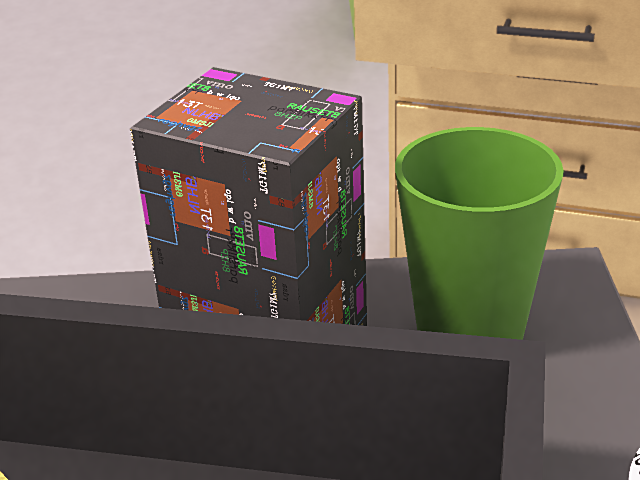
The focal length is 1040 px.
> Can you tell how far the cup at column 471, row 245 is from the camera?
43.7cm
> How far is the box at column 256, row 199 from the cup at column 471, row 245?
9.7cm
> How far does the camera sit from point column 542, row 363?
37.3cm
